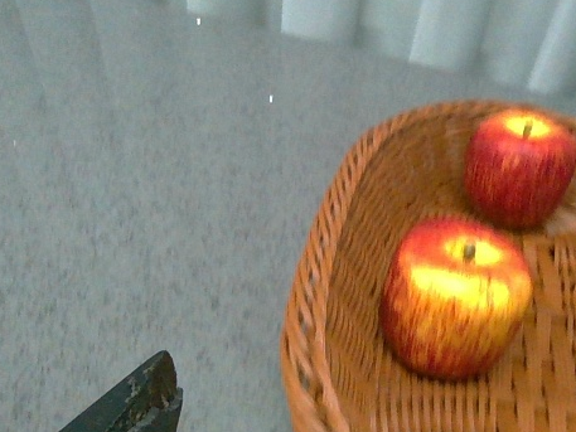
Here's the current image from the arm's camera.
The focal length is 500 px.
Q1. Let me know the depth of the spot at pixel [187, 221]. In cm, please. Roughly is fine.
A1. 34 cm.

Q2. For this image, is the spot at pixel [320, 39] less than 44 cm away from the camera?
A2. No.

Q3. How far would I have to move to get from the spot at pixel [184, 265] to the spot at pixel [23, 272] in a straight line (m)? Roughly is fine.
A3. 0.09 m.

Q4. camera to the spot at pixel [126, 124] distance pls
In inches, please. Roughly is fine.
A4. 17 in.

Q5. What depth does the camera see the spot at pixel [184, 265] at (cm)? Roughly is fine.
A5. 31 cm.

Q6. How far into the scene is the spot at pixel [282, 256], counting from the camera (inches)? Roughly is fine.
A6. 13 in.

